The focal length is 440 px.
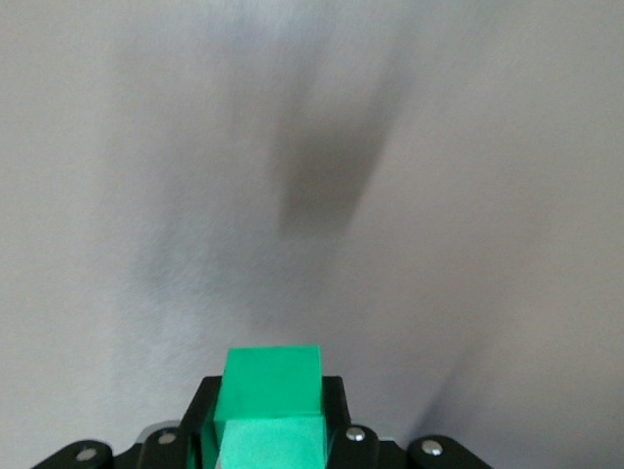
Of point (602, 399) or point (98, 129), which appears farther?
point (602, 399)

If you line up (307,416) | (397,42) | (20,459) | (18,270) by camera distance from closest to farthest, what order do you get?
(307,416)
(397,42)
(18,270)
(20,459)

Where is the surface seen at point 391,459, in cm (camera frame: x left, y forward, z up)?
(-2.1, 11.2, -5.9)

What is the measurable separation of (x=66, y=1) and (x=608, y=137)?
0.26 meters

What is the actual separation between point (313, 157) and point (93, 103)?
0.340ft

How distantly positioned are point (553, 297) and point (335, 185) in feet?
0.51

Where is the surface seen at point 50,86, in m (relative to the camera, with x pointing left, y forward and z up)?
(0.115, 0.188, 0.065)

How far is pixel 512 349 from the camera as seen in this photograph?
280mm

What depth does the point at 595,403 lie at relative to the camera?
0.31 meters

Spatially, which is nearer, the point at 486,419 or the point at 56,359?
the point at 56,359

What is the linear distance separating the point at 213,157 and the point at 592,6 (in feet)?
0.61

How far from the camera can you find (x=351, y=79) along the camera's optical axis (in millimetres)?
200

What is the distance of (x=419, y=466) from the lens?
0.10 metres

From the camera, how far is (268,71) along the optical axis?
19.5cm

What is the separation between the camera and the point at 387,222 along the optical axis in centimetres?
23.3

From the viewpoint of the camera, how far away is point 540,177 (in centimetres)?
23.0

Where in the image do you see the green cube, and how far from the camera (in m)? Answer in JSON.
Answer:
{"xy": [270, 420], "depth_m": 0.132}

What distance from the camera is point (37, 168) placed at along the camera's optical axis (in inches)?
7.96
